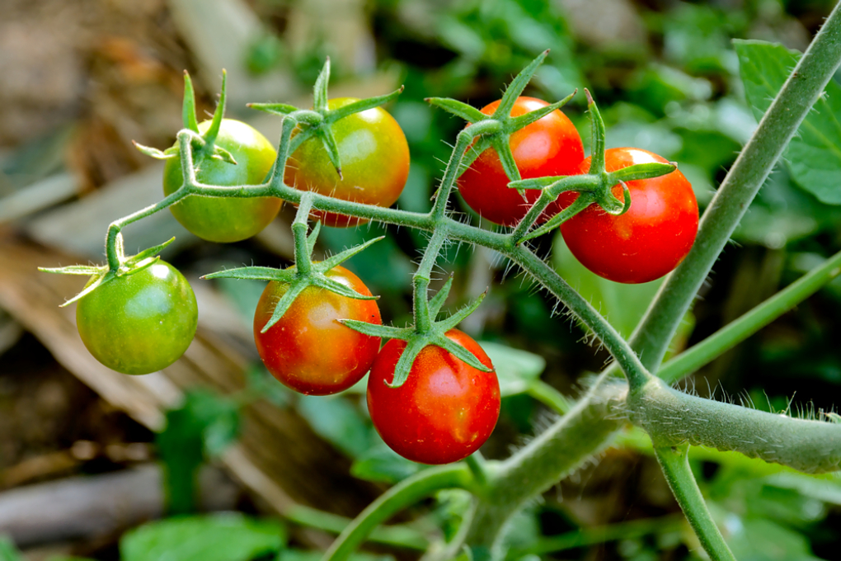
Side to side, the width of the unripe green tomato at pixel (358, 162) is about 0.02 meters.
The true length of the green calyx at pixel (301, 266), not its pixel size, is 0.03 meters.
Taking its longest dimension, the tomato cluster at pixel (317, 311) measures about 0.12 meters.
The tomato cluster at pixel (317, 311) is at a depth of 0.16 meters.
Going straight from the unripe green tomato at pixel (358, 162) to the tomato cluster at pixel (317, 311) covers 0.03 meters.
